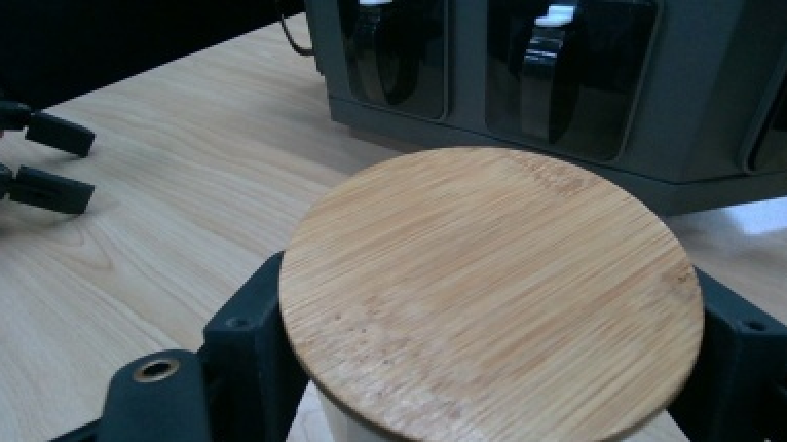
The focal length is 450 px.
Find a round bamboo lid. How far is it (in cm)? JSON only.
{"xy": [494, 307], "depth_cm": 7.0}
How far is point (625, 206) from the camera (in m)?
0.09
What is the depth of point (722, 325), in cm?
6.9
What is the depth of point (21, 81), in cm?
95.0
